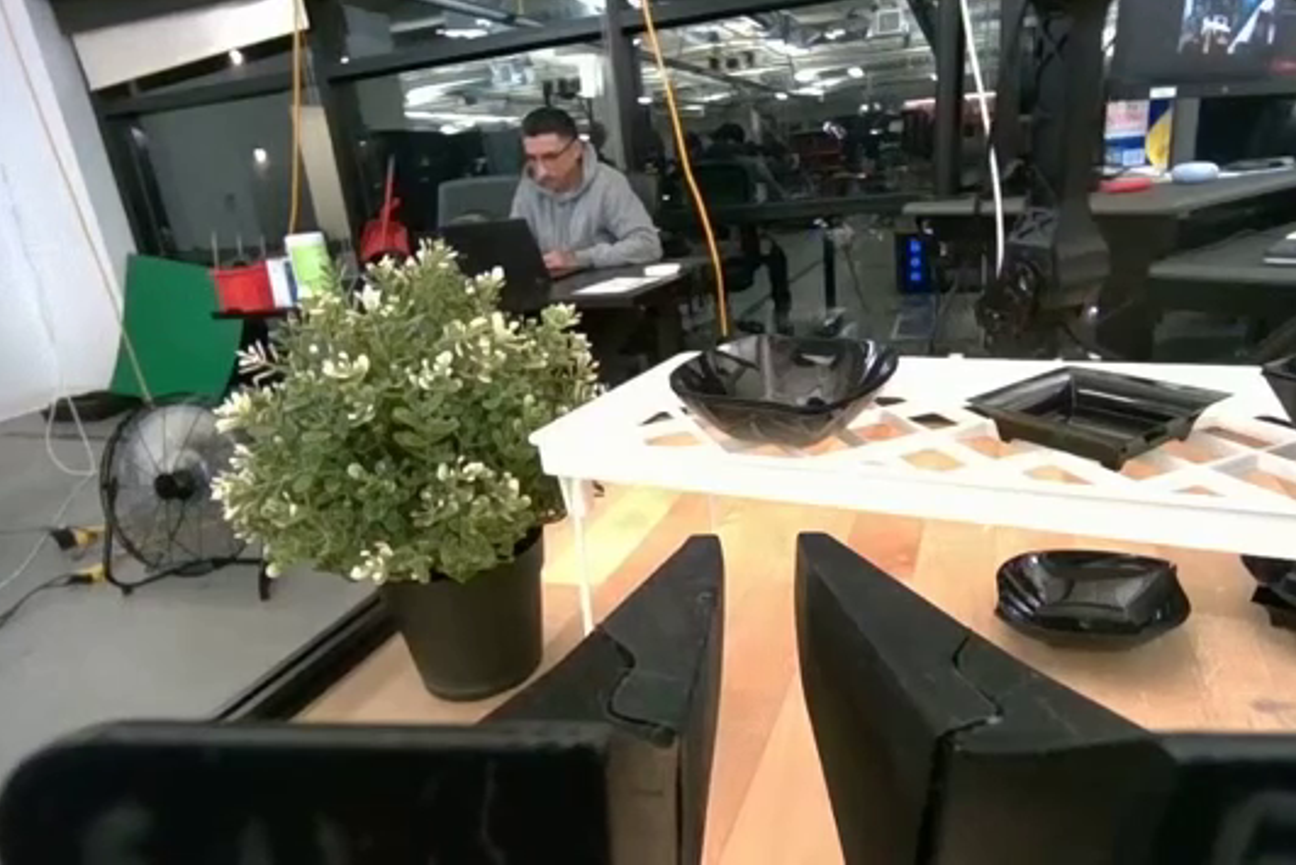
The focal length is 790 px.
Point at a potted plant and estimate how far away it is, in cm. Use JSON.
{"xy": [381, 483], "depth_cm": 31.1}
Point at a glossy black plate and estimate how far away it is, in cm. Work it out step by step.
Pixel: (1080, 598)
Endpoints: (1000, 599), (1185, 599)
Size in pixels = 1185 - 1000 = 185 px
Real size ≈ 8.6 cm
Depth = focal length × real size / size in pixels = 790 × 8.6 / 185 = 36.7 cm
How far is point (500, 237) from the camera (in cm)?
243.0
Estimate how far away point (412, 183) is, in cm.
396.7
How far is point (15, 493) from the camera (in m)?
3.444
